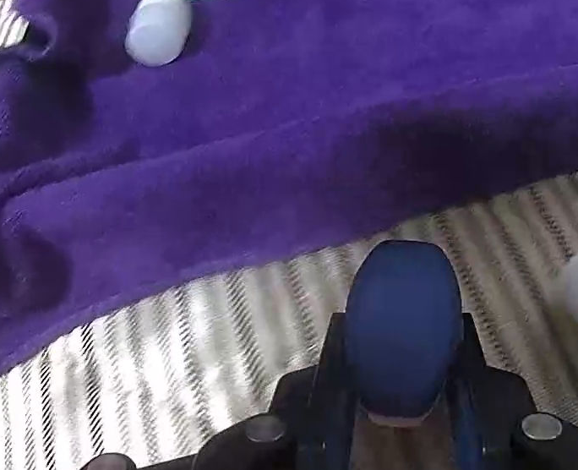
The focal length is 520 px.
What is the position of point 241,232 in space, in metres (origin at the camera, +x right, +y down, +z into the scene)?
(-0.013, 0.000, 0.137)

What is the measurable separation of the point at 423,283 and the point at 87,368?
0.326 ft

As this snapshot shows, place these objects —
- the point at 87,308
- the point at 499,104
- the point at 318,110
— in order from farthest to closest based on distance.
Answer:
the point at 318,110 > the point at 87,308 > the point at 499,104

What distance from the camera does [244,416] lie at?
12.6cm

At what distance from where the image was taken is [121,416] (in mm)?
130

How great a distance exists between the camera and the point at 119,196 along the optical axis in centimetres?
12.4

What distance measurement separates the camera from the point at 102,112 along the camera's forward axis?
18.2 centimetres

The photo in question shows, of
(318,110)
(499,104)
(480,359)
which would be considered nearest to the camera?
(480,359)

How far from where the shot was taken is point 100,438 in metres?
0.127

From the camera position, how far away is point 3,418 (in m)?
0.132

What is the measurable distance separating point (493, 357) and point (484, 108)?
65 mm

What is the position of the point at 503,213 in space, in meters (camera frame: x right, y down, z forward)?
(0.064, -0.006, 0.146)

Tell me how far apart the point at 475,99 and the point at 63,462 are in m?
0.147

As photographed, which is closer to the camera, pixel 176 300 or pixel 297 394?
pixel 297 394

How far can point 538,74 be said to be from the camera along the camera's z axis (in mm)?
123

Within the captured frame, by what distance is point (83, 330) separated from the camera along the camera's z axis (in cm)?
14.5

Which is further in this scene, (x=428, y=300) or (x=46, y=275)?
(x=46, y=275)

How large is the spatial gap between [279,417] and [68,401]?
80 millimetres

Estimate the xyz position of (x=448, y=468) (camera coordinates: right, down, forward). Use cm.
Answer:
(3.5, 5.7, 11.1)

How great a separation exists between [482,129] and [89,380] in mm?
128

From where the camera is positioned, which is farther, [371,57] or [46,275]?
[371,57]

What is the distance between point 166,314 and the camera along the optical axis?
0.473 feet
